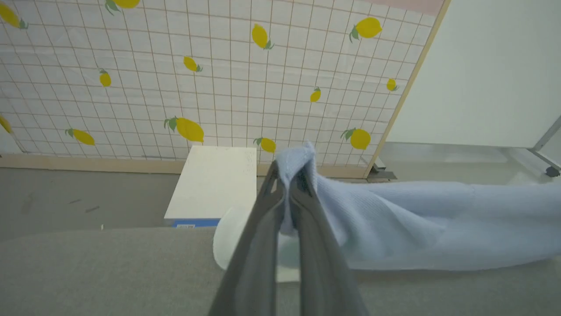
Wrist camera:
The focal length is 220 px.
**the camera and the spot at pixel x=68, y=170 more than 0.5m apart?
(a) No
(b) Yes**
b

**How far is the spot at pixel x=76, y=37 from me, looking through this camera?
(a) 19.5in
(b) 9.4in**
a

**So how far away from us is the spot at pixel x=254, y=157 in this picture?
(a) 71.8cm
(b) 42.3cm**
a

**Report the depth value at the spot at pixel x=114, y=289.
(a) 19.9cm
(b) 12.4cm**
a

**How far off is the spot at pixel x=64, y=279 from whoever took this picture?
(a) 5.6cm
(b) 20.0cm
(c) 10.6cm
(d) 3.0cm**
b

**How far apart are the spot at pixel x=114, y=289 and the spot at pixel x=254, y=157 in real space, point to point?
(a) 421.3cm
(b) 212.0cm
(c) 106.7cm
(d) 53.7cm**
d

